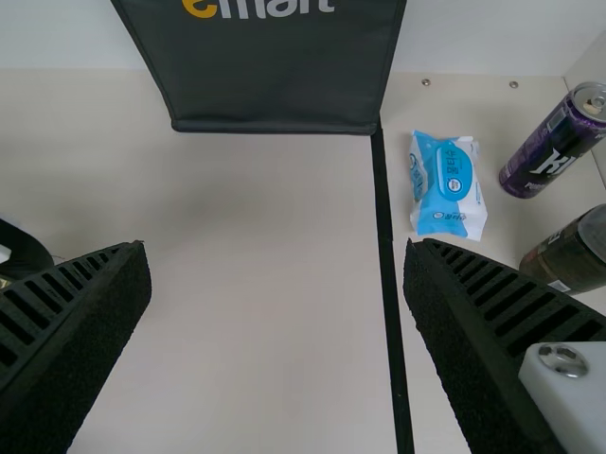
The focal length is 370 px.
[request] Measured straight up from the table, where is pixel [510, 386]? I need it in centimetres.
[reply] 36.7 centimeters
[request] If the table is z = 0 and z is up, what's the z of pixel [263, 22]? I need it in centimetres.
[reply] 17.2 centimeters
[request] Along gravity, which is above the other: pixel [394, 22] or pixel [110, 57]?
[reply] Pixel [394, 22]
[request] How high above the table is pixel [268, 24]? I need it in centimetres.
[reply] 17.0 centimeters
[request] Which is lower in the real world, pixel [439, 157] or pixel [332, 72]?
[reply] Pixel [439, 157]
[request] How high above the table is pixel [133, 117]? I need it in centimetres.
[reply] 0.0 centimeters
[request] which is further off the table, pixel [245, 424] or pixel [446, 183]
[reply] Pixel [446, 183]
